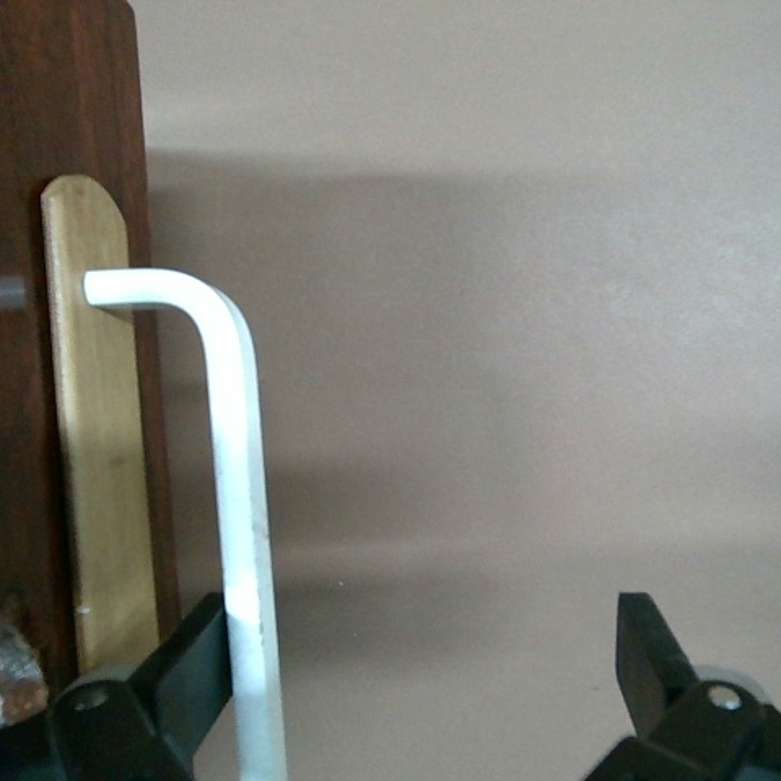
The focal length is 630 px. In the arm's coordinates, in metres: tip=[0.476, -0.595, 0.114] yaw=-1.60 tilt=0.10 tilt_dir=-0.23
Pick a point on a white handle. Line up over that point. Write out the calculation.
White handle: pixel (111, 288)
Where the gripper would land: (445, 535)
Gap right in the image ~ -0.069 m
Gap up in the image ~ 0.087 m
Image right, in the arm's axes = (cos(yaw), sin(yaw)) = (cos(-1.60), sin(-1.60)) = (-0.029, -1.000)
Image up, in the arm's axes = (-sin(yaw), cos(yaw)) = (1.000, -0.029)
Move = gap right * image right + gap up * image up = -0.069 * (-0.029, -1.000) + 0.087 * (1.000, -0.029) = (0.089, 0.066) m
New position = tip + move = (0.476, -0.595) + (0.089, 0.066) = (0.565, -0.529) m
Length of the move = sqrt(0.089**2 + 0.066**2) = 0.111 m
Lined up before moving (within 0.02 m)? 0.111 >= 0.02, so no
